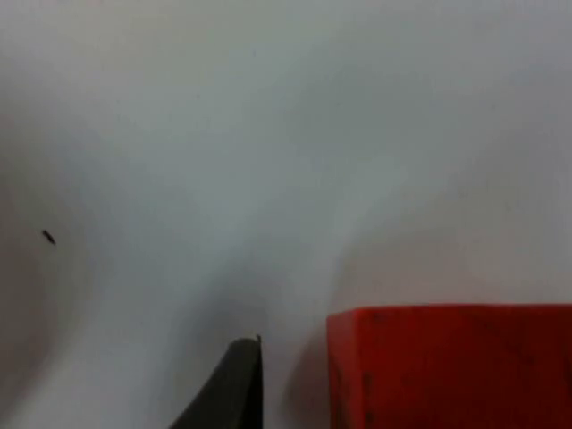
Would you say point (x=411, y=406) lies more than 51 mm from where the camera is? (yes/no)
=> yes
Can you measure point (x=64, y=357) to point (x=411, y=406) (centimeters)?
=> Roughly 9.3 cm in a straight line.
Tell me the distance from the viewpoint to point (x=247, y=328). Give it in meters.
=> It's 0.146 m away.
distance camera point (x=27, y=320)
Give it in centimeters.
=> Looks like 14.4 cm.
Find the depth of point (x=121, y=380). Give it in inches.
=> About 5.6 in from the camera.
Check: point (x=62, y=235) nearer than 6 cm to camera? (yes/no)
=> no
